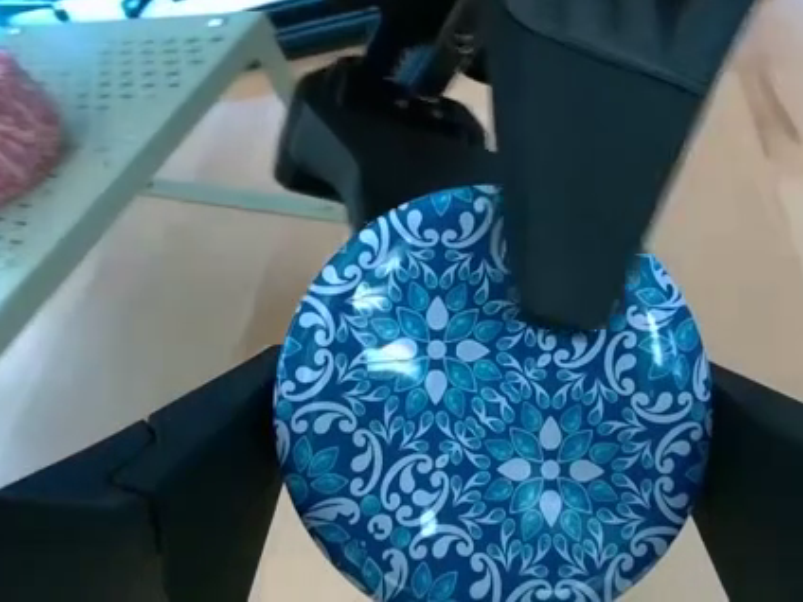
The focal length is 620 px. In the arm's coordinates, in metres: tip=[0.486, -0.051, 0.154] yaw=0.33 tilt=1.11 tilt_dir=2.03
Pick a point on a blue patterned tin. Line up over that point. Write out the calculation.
Blue patterned tin: pixel (493, 392)
Going straight down, the gripper lands at: (475, 374)
Error right in the image ≈ 0.006 m
Error up in the image ≈ -0.015 m
Image right, in the arm's axes = (cos(yaw), sin(yaw)) = (cos(0.33), sin(0.33)) = (0.946, 0.324)
Image up, in the arm's axes = (-sin(yaw), cos(yaw)) = (-0.324, 0.946)
Move = error right × image right + error up × image up = 0.006 × (0.946, 0.324) + (-0.015) × (-0.324, 0.946) = (0.011, -0.012) m
Target = tip + move = (0.486, -0.051) + (0.011, -0.012) = (0.497, -0.063) m
Distance to move = √(0.011² + (-0.012)²) = 0.016 m
Lined up before the move (within 0.02 m)? 0.016 < 0.02, so yes
